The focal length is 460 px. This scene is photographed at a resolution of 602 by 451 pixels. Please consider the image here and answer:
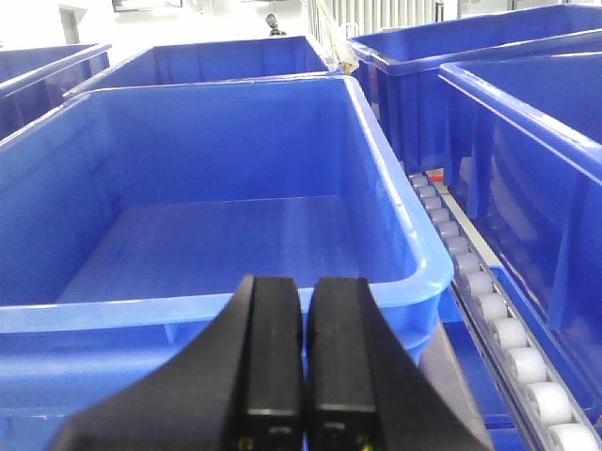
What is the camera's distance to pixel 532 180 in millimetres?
395

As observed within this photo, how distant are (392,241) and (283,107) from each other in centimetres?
34.0

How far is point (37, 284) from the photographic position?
41.3cm

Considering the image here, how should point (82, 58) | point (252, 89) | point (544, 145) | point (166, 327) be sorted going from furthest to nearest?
point (82, 58), point (252, 89), point (544, 145), point (166, 327)

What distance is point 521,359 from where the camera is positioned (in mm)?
370

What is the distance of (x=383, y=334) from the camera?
9.6 cm

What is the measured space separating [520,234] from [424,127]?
0.265 m

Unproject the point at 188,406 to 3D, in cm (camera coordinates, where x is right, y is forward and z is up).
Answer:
(-1.4, 6.6, -2.9)

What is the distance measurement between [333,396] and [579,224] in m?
0.315

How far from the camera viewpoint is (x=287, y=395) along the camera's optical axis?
3.17 inches

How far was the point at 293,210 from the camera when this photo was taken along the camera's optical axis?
58.5cm

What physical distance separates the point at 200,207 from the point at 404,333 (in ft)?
1.488

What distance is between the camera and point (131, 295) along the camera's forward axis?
0.451 meters

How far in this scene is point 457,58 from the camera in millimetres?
611

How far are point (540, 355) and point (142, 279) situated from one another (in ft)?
1.192

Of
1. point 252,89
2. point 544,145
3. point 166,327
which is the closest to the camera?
point 166,327

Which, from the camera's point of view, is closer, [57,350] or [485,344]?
[57,350]

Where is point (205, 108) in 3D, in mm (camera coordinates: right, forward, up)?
(-103, 569, 118)

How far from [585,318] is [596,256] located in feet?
0.171

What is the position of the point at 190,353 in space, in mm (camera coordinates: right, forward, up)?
(-18, 85, -27)

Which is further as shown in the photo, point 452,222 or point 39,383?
point 452,222

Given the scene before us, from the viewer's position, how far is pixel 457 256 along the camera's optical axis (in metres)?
0.509

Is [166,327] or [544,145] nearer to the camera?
[166,327]
